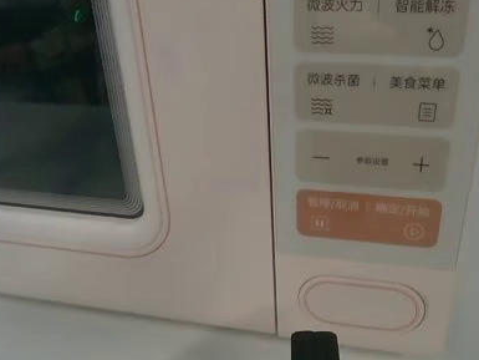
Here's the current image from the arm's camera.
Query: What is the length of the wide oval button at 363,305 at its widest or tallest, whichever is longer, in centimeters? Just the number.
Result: 5.8
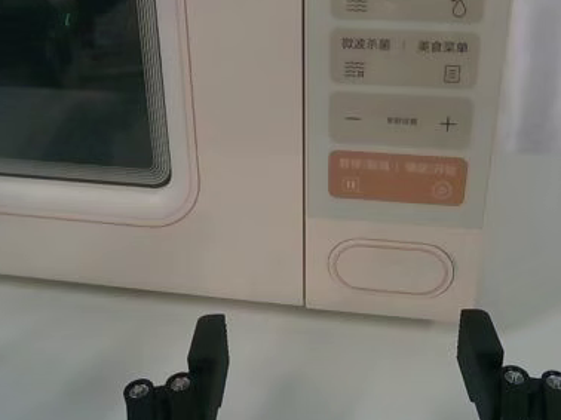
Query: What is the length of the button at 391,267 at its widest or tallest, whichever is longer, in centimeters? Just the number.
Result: 5.7
